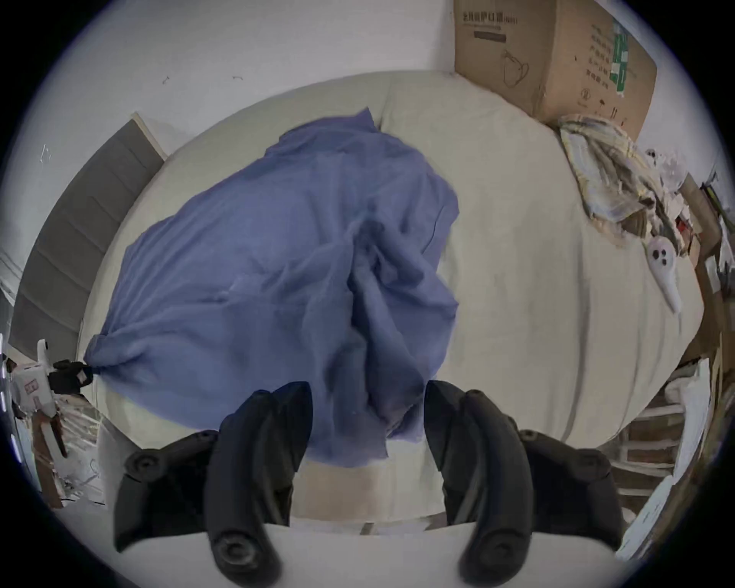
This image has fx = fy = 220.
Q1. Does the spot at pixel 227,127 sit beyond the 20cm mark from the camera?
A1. Yes

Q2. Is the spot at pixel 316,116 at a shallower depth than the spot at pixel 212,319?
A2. No

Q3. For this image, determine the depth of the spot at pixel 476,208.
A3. 19.9cm

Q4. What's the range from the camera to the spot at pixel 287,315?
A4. 20.3cm

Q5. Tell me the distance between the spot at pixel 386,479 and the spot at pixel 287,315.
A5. 16.6cm

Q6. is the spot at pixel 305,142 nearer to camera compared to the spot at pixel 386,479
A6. No

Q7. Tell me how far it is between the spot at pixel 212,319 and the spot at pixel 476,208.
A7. 32.6cm

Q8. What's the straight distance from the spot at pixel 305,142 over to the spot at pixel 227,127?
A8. 52.6cm

